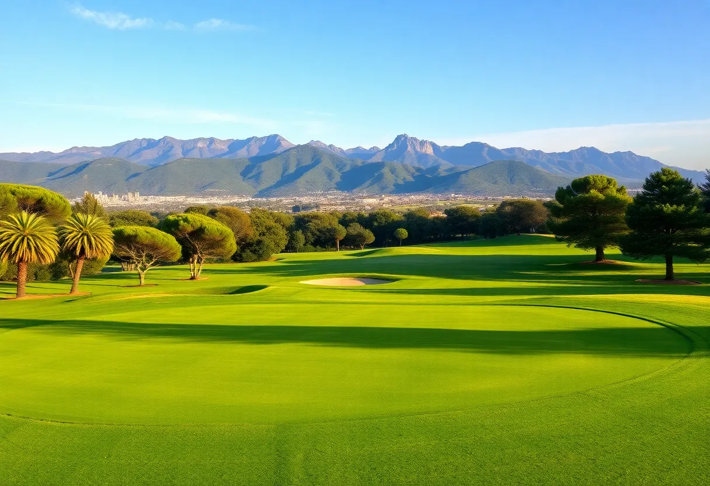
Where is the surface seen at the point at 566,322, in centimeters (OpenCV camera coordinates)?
(625, 234, 1483)

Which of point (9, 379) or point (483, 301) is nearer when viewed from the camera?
point (9, 379)

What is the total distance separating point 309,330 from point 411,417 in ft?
24.5

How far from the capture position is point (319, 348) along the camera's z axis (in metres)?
11.9

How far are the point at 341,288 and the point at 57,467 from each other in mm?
26619

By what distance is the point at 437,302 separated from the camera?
2177cm

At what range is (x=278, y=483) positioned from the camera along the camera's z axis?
554 cm

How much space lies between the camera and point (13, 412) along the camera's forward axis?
8039 millimetres

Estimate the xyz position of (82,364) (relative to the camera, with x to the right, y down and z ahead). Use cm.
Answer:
(-601, 267, 1106)

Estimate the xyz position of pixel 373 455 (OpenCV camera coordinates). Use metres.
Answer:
(0.23, 2.60, 6.11)

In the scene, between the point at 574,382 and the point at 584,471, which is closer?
the point at 584,471

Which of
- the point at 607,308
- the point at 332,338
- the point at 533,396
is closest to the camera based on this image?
the point at 533,396

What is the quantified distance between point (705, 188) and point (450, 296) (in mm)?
52319

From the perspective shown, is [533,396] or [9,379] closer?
[533,396]

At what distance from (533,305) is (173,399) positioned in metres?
14.8

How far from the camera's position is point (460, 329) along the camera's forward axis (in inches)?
552

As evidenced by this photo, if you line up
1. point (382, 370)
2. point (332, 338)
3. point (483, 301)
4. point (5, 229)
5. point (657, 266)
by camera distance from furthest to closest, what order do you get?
point (657, 266), point (5, 229), point (483, 301), point (332, 338), point (382, 370)

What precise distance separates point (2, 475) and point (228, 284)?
116ft

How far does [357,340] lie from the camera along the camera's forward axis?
41.7 ft

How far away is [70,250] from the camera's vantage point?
38062 millimetres

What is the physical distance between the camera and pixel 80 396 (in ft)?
28.5

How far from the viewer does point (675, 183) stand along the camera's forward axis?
36438 mm

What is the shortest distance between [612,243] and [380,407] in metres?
44.5
